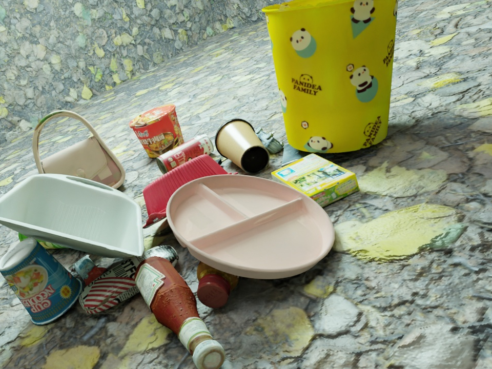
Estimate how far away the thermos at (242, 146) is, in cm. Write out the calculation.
Edges: (226, 123), (257, 172)
Actual size across the view ≈ 12.2 cm
Apparent size = √((257 - 226)² + (172 - 123)²) = 58 px
Focal length ≈ 470 px
Distance = focal length × actual size / apparent size = 470 × 12.2 / 58 = 98.9 cm
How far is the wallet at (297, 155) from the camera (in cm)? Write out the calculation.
Edges: (281, 165), (310, 152)
Actual size across the view ≈ 6.3 cm
Apparent size = √((310 - 281)² + (165 - 152)²) = 32 px
Distance = focal length × actual size / apparent size = 470 × 6.3 / 32 = 92.5 cm
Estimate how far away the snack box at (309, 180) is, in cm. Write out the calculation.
Edges: (271, 173), (358, 189)
Actual size across the view ≈ 14.6 cm
Apparent size = √((358 - 271)² + (189 - 173)²) = 88 px
Distance = focal length × actual size / apparent size = 470 × 14.6 / 88 = 78.0 cm
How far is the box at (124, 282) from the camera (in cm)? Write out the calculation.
Edges: (81, 305), (174, 248)
Actual size across the view ≈ 16.5 cm
Apparent size = √((174 - 81)² + (305 - 248)²) = 109 px
Distance = focal length × actual size / apparent size = 470 × 16.5 / 109 = 71.1 cm
